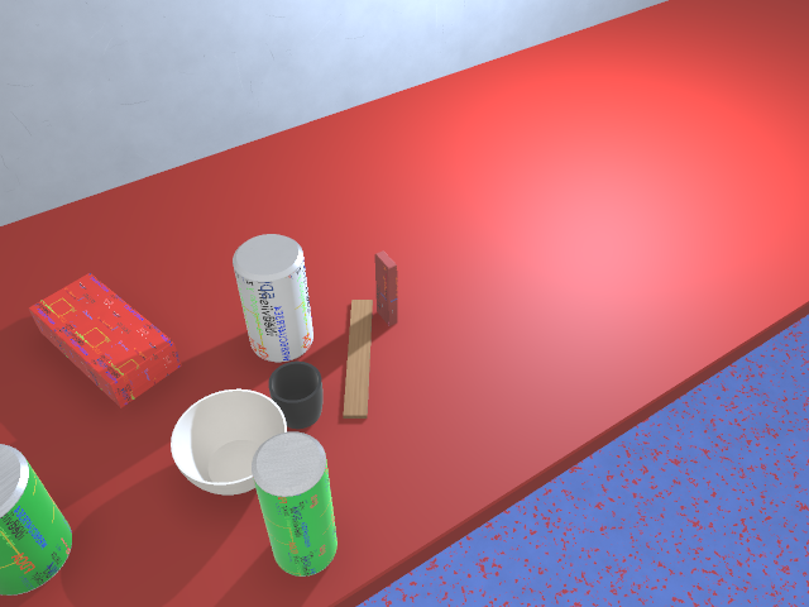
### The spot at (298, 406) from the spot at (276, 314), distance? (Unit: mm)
94 mm.

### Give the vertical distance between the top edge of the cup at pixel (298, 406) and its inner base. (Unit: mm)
42 mm.

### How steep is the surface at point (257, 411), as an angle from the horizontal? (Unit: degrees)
69 degrees.

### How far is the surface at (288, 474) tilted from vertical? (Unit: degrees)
90 degrees.

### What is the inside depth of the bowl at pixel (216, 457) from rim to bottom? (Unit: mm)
48 mm.

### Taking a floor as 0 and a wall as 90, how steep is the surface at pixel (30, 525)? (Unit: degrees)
90 degrees.

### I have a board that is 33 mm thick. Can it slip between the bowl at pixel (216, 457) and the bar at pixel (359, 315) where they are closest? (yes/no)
Yes.

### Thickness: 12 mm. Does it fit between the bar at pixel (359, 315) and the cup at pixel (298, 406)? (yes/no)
Yes.

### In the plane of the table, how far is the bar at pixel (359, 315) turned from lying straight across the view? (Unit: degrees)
90 degrees.

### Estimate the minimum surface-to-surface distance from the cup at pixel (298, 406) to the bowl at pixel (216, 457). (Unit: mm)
5 mm.

